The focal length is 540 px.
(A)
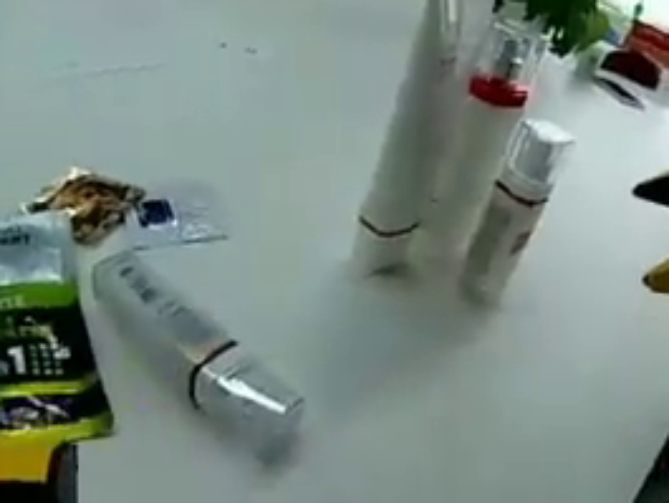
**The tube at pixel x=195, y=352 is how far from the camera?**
about 0.226 meters

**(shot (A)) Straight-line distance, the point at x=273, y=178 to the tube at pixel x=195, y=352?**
about 0.213 meters

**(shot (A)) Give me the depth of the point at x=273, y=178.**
about 0.413 meters

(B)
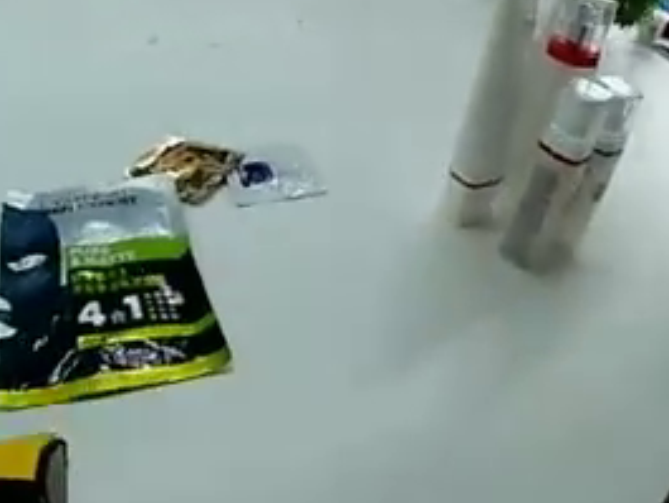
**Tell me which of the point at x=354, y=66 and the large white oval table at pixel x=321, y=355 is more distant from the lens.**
the point at x=354, y=66

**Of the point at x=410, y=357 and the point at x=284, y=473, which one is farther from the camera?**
the point at x=410, y=357

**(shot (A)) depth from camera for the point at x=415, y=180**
about 0.306 meters

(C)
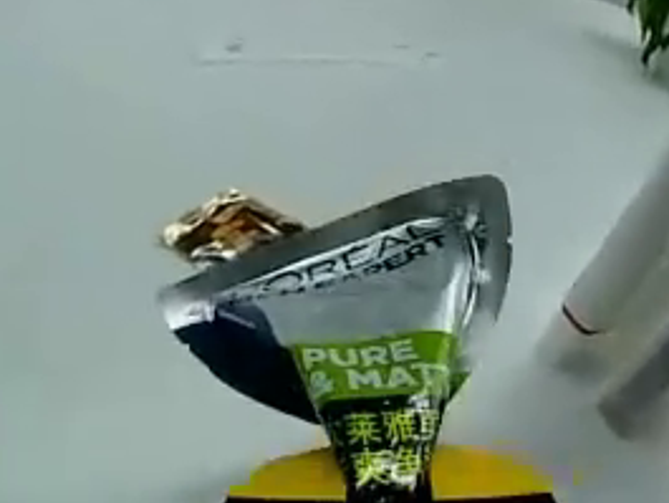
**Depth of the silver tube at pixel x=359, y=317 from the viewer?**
about 0.123 meters

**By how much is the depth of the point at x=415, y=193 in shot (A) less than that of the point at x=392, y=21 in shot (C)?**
0.334 meters

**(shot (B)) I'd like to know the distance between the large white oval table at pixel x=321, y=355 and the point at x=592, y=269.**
about 0.207 meters

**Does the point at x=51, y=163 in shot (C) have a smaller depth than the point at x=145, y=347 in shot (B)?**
no

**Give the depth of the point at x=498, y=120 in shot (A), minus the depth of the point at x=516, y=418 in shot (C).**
0.058 meters

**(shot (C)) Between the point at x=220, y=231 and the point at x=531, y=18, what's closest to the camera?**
the point at x=220, y=231

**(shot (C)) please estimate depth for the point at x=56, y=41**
about 0.428 meters

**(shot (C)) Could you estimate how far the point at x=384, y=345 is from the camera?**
about 0.114 meters

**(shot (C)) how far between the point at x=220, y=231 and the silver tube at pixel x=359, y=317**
about 0.192 meters

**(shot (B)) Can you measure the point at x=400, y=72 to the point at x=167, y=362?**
about 0.442 meters

